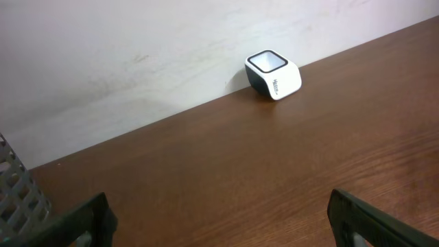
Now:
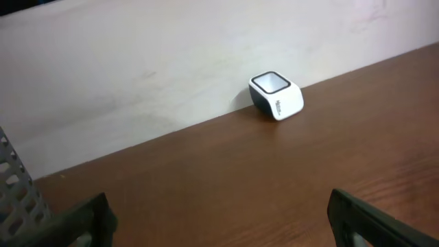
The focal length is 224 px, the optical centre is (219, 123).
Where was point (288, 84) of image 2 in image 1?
[285, 62]
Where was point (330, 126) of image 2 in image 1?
[328, 104]
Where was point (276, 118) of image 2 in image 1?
[274, 98]
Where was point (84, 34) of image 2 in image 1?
[69, 16]
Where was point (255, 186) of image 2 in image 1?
[252, 166]
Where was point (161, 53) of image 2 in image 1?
[152, 34]
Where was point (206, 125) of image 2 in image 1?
[202, 109]
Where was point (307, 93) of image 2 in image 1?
[305, 71]
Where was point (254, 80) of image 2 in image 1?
[250, 60]
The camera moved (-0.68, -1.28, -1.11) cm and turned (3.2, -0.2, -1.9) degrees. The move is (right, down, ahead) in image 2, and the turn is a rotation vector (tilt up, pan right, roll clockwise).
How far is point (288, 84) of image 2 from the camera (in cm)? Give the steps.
Same point in image 1: (285, 62)
Lens distortion: small
With the camera's turn undone = (285, 62) rotated by (-3.2, 0.2, 1.9) degrees = (287, 77)
Shift in y = 77 - 84 = -7 px, too small to triangulate
Depth by eye ≈ 54.4 cm
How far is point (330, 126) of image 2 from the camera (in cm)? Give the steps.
Same point in image 1: (328, 104)
Lens distortion: small
With the camera's turn undone = (328, 104) rotated by (-3.2, 0.2, 1.9) degrees = (329, 120)
Shift in y = 120 - 126 = -6 px, too small to triangulate
Depth by eye ≈ 45.9 cm
